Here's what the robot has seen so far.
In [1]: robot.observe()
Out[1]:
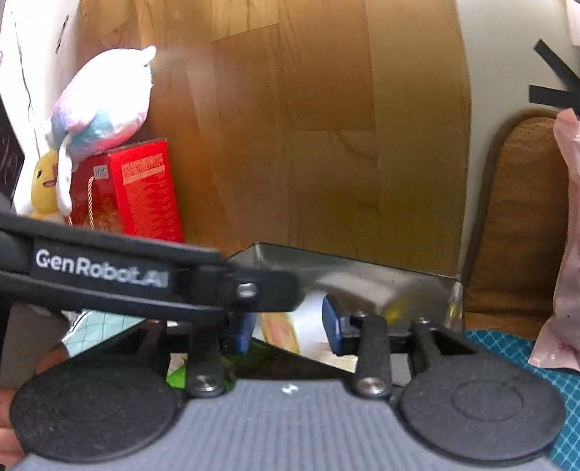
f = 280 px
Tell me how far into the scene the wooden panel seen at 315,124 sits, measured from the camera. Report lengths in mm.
Approx. 268 mm.
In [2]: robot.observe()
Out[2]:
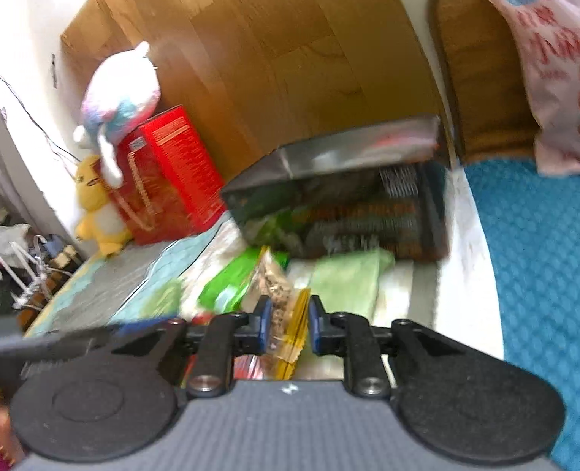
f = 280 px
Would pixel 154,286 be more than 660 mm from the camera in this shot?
No.
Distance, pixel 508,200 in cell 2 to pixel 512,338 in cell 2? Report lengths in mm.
Approx. 134 mm.
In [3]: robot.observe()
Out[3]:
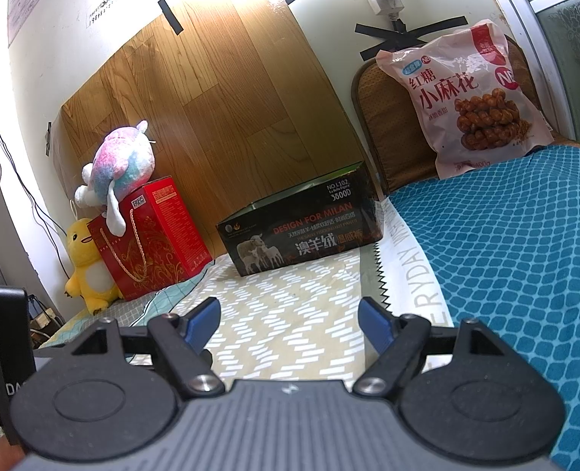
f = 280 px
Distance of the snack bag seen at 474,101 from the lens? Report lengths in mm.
Approx. 303 mm.
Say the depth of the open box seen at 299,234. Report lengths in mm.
Approx. 343 mm.
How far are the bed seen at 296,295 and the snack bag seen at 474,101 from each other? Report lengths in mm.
Approx. 357 mm.
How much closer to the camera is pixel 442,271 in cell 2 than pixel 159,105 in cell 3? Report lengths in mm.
318 mm.
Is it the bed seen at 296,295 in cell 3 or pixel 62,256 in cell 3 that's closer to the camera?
The bed seen at 296,295 in cell 3.
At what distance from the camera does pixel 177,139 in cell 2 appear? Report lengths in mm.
Approx. 401 mm.
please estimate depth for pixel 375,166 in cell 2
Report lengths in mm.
Approx. 173 mm.
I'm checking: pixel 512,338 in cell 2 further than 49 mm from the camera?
Yes.
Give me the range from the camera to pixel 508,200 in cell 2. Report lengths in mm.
Approx. 189 mm.
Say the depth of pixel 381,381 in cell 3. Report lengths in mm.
Approx. 57 mm.
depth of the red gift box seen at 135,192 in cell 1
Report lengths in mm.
Approx. 311 mm.
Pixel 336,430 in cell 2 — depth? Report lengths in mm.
Approx. 44 mm.
